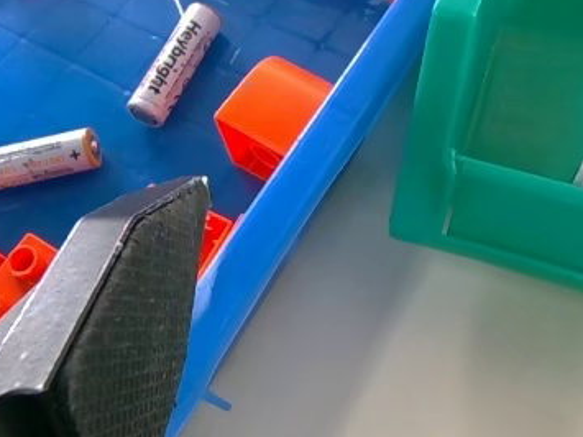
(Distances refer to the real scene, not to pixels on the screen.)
**Question:** Please determine how far apart pixel [302, 391] and pixel [342, 143] are. Round it.
**Answer:** 8 centimeters.

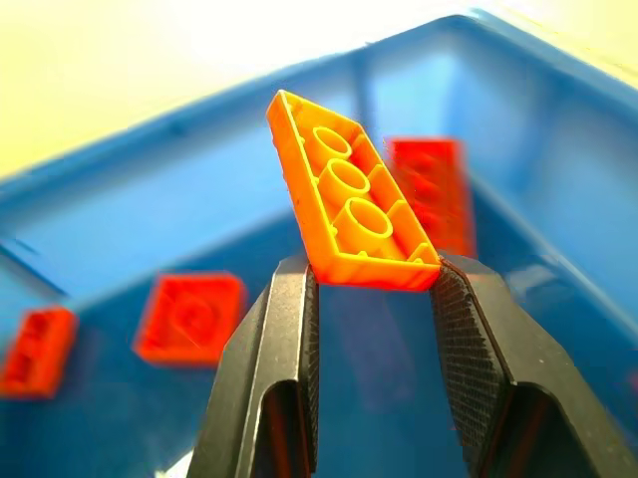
**Question:** Please determine how far apart pixel [456, 388] and pixel [441, 123] are. Round it.
**Answer:** 11 centimeters.

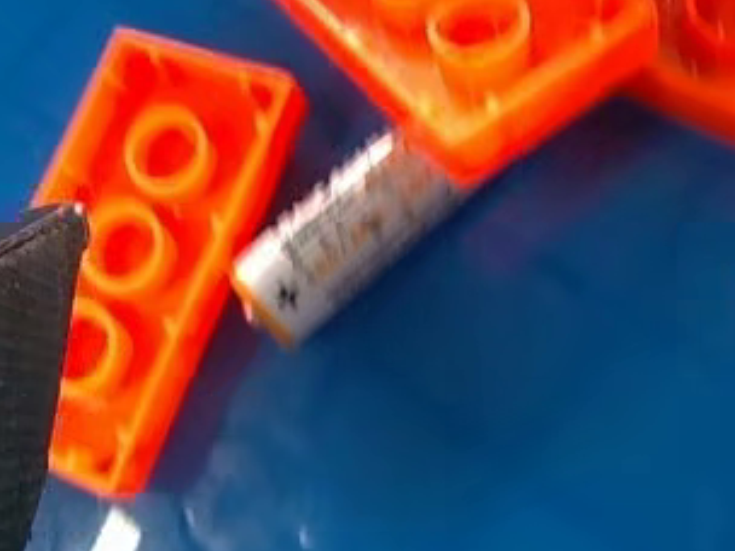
**Question:** Please determine how far apart pixel [516, 419] and pixel [134, 182] are. Round it.
**Answer:** 7 centimeters.

